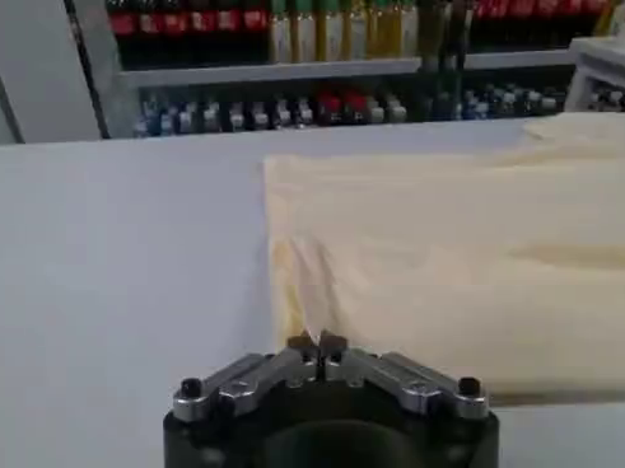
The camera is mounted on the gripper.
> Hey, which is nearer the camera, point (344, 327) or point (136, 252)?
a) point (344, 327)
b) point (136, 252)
a
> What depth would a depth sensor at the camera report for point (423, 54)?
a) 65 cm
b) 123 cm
b
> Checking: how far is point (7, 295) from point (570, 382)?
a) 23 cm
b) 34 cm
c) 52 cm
b
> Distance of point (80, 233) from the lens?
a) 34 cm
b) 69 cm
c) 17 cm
a
